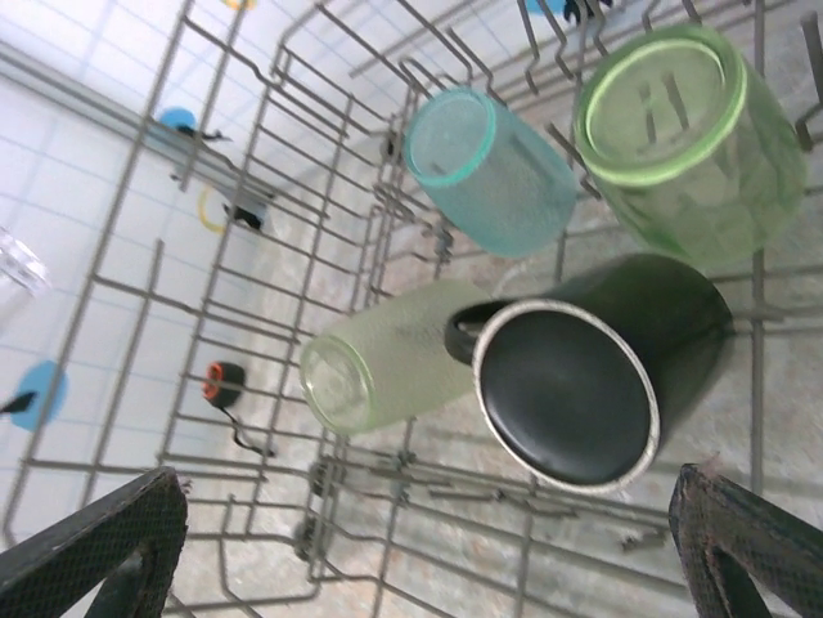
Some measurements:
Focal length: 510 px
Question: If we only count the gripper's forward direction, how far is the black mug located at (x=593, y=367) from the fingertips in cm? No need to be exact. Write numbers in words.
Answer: Nine centimetres.

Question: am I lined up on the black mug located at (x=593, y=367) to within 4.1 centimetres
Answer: Nope.

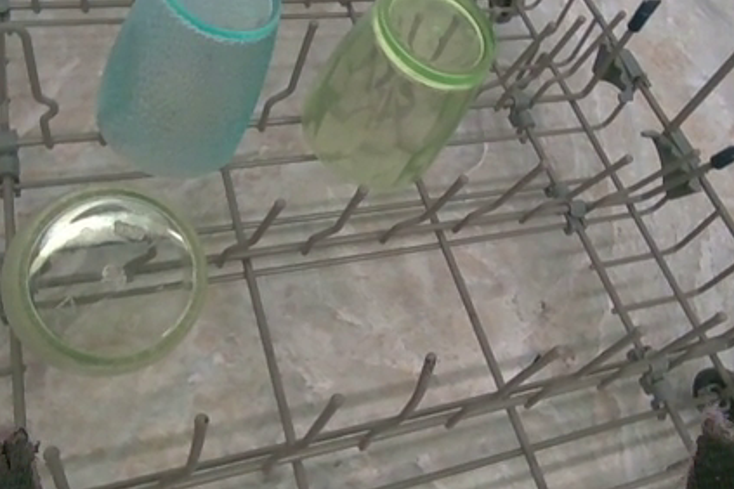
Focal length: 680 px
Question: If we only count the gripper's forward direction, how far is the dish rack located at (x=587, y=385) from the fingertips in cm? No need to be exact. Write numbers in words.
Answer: Twenty centimetres.

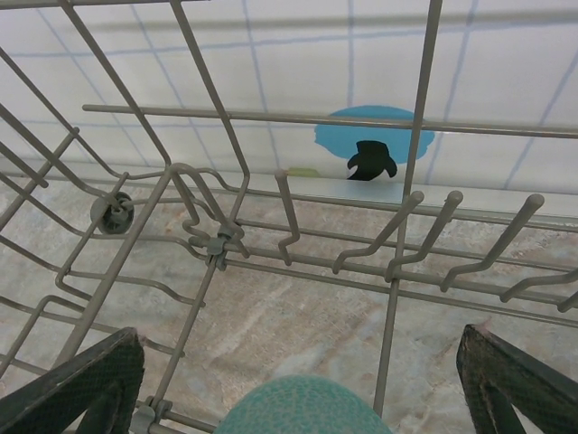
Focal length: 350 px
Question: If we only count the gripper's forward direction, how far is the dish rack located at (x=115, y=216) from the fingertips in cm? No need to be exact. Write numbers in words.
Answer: Seventeen centimetres.

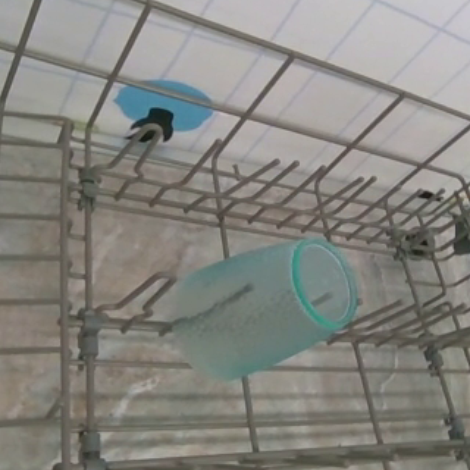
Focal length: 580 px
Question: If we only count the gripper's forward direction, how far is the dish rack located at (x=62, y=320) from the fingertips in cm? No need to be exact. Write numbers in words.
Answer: Nineteen centimetres.

